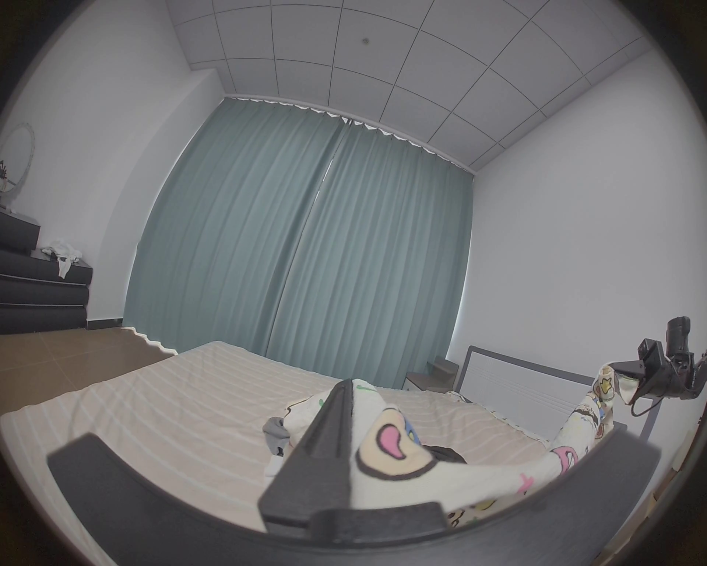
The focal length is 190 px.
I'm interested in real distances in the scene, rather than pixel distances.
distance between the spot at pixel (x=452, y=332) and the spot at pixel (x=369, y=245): 4 ft
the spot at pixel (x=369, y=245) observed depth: 5 ft
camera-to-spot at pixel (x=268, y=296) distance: 5 ft
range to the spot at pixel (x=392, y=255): 6 ft
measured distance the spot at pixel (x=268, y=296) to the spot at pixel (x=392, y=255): 4 ft
